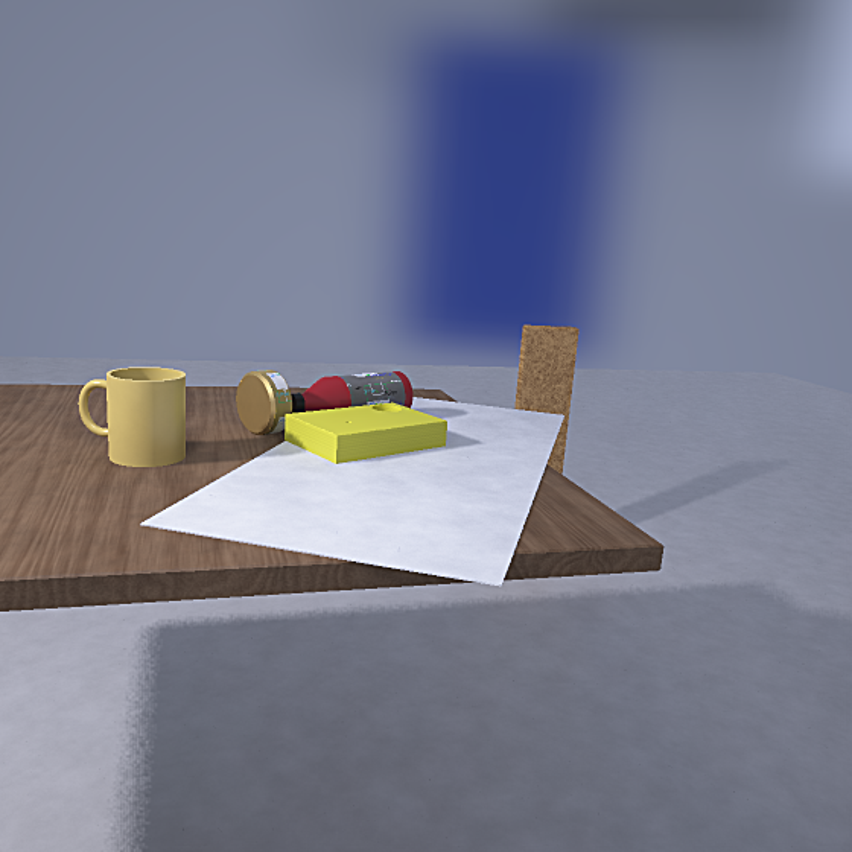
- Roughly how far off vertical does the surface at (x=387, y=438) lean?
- 0 deg
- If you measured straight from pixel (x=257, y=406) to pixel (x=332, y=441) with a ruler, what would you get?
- 6 inches
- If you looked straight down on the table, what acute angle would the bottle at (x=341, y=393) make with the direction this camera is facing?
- 48 deg
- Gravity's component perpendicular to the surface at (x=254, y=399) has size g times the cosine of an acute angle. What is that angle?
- 90 deg
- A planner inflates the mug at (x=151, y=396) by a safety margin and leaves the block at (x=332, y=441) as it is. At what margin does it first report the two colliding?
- 5 inches
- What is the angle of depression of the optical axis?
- 14 deg
